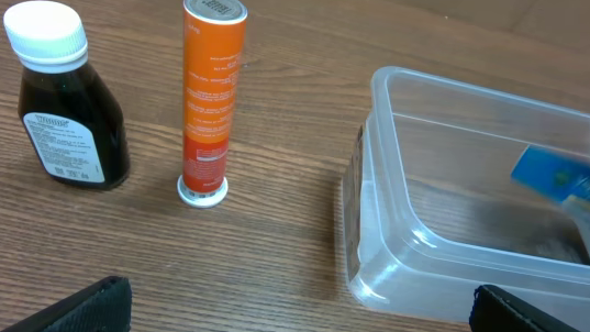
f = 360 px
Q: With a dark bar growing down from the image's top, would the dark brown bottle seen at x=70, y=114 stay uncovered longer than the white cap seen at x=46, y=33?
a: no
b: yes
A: b
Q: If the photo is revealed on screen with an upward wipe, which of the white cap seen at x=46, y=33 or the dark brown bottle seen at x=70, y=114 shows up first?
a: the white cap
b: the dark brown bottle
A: b
